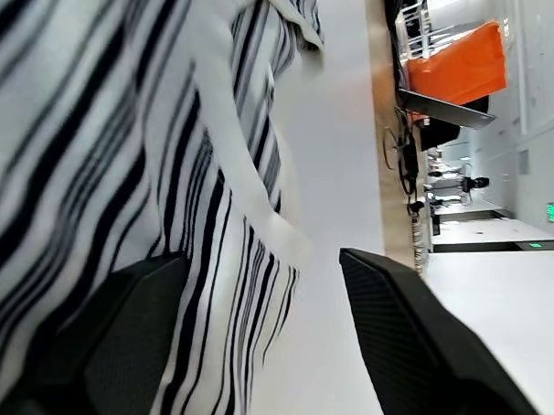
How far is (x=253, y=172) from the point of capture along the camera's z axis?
5.12 inches

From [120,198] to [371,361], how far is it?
0.293 ft

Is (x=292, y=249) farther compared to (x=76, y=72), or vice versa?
(x=292, y=249)

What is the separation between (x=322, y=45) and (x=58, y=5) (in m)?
0.202

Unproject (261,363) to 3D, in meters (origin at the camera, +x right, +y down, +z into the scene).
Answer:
(-0.007, 0.077, 0.133)

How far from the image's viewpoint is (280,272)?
15.0 centimetres

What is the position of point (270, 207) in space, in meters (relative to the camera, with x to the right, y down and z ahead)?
(-0.004, 0.000, 0.141)

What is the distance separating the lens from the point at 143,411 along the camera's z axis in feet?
0.226

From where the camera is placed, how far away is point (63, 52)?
3.05 inches

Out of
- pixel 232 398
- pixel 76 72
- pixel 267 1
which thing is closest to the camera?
pixel 76 72

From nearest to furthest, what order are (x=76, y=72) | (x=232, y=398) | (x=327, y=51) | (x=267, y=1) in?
1. (x=76, y=72)
2. (x=232, y=398)
3. (x=267, y=1)
4. (x=327, y=51)

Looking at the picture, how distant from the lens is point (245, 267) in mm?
124

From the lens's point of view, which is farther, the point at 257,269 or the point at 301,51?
the point at 301,51

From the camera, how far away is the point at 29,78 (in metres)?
0.071

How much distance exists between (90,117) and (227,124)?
5.1cm

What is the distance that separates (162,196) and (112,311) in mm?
47

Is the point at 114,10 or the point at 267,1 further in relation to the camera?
the point at 267,1

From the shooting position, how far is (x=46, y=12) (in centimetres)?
7.4

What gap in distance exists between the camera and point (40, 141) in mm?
72

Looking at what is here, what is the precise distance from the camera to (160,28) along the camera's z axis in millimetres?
101

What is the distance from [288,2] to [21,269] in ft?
0.609

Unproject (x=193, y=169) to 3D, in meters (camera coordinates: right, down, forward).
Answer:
(-0.033, -0.015, 0.109)
